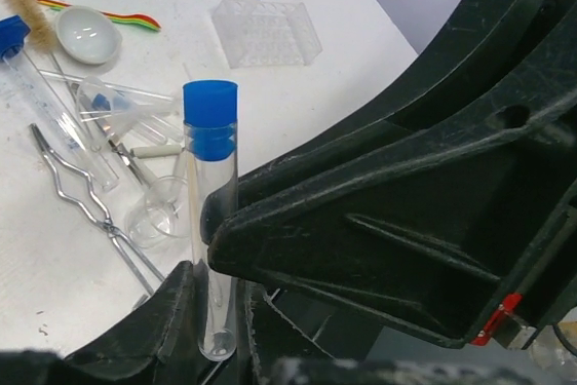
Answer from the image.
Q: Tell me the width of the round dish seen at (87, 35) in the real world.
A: About 2.6in.
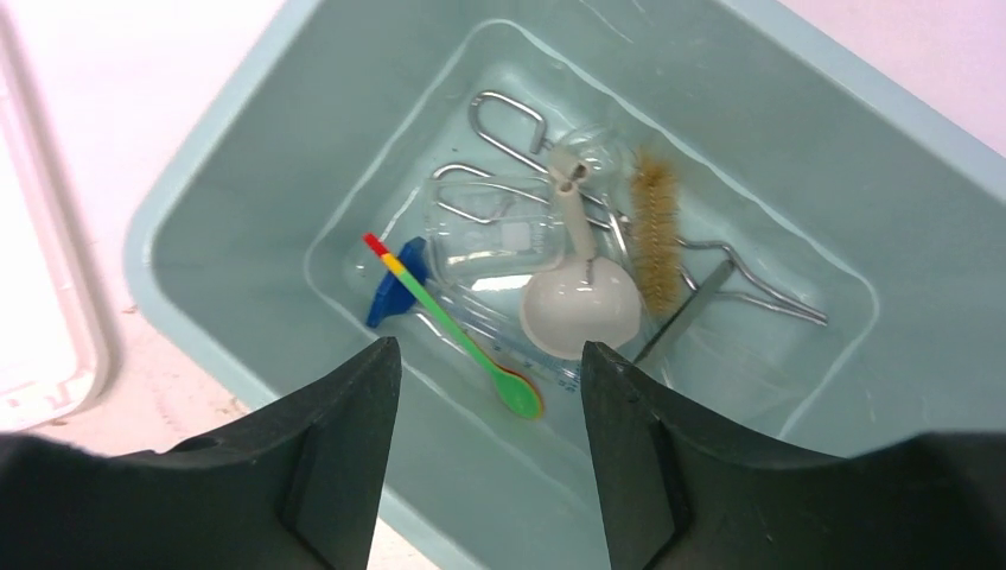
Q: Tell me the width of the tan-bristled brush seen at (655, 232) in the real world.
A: About 1.0in.
